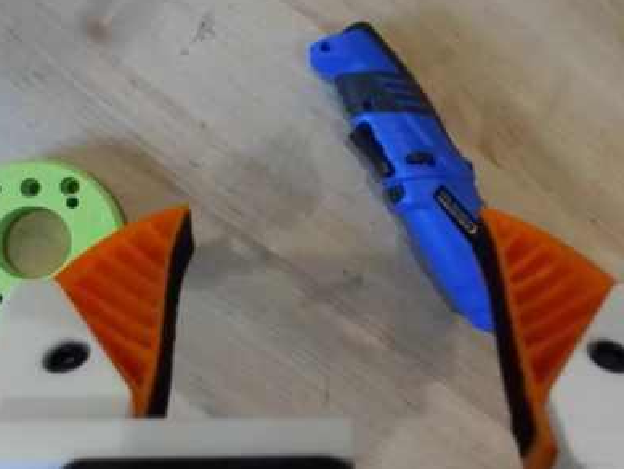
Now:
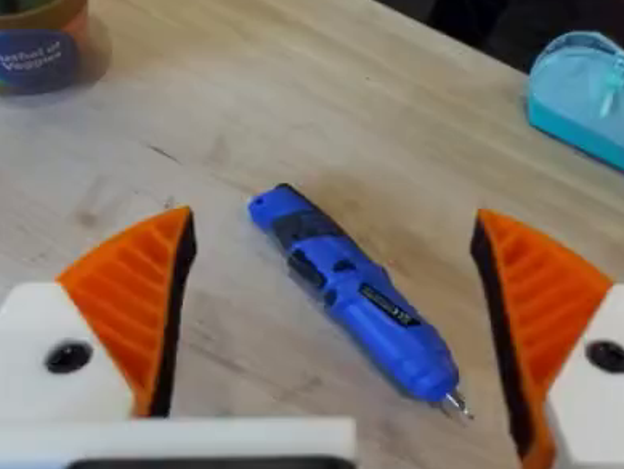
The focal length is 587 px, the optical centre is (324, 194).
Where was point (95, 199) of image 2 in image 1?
[108, 3]
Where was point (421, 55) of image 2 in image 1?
out of view
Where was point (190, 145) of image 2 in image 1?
out of view
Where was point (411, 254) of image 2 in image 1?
[508, 135]
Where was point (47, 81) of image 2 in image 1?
out of view
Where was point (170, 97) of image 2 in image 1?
out of view
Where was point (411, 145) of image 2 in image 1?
out of view
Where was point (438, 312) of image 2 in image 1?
[523, 214]
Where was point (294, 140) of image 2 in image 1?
out of view
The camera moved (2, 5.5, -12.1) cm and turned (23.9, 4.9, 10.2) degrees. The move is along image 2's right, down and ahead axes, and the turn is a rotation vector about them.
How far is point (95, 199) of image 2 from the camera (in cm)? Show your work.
Match in image 1: (108, 3)
Lens distortion: small
Without the rotation = (108, 3) rotated by (-23.9, -4.9, -10.2) degrees = (48, 297)
Disparity in y = 297 - 199 = 98 px
Pixels from centre = 297 - 194 = 103 px
Depth = (focal length * move down - pixels from centre * move ahead) / disparity = (587 * 5.5 - 103 * (-12.1)) / 98 = (3228.5 - (-1246.3)) / 98 = 4474.8 / 98 = 45.7 cm
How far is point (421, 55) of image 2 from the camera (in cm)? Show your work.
Match in image 1: out of view, so can't triangulate
Estimated depth ~ 63.1 cm
